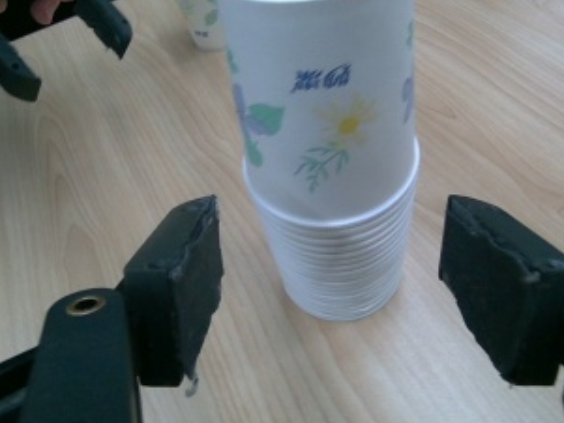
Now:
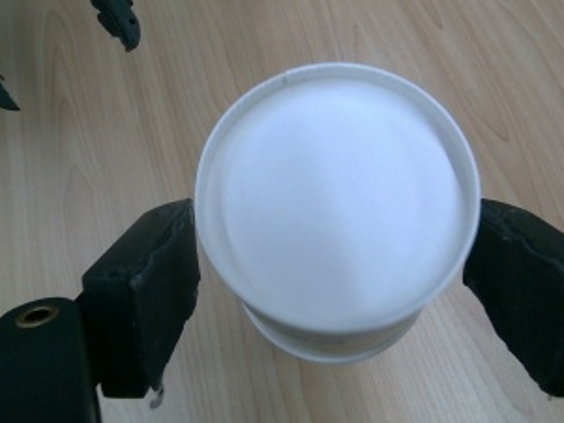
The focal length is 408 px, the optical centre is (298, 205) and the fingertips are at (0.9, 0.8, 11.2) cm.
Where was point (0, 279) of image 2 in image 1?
[0, 342]
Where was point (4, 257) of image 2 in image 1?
[4, 320]
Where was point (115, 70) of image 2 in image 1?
[104, 143]
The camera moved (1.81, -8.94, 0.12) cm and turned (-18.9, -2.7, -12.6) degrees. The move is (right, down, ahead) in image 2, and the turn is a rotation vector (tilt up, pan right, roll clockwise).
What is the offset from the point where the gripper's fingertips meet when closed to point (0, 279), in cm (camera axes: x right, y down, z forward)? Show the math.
Same point in image 1: (0, 342)
Lens distortion: small
Corrected for the turn = (0, 342) rotated by (18.9, 2.7, 12.6) degrees = (29, 140)
Disparity in y = 140 − 279 = -139 px
Pixels from centre = 140 − 205 = -65 px
Depth = (focal length × move down − pixels from centre × move ahead) / disparity = (408 × (-8.94) − (-65) × 0.12) / (-139) = (-3647.52 − (-7.8)) / (-139) = -3639.72 / (-139) = 26.2 cm
Right of the camera ≈ -19.3 cm
Down from the camera ≈ 4.9 cm
Offset = (right, down, depth) − fingertips = (-19.3, 4.9, 26.2) − (0.9, 0.8, 11.2) = (-20.2, 4.1, 15.0) cm
Between the fingers? no
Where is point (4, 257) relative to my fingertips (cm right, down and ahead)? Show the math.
Same point in image 1: (4, 320)
Lens distortion: small
Corrected for the turn = (4, 320) rotated by (18.9, 2.7, 12.6) degrees = (33, 121)
Disparity in y = 121 − 257 = -136 px
Pixels from centre = 121 − 205 = -84 px
Depth = (focal length × move down − pixels from centre × move ahead) / disparity = (408 × (-8.94) − (-84) × 0.12) / (-136) = (-3647.52 − (-10.08)) / (-136) = -3637.44 / (-136) = 26.7 cm
Right of the camera ≈ -19.4 cm
Down from the camera ≈ 3.5 cm
Offset = (right, down, depth) − fingertips = (-19.4, 3.5, 26.7) − (0.9, 0.8, 11.2) = (-20.3, 2.7, 15.5) cm
Between the fingers? no
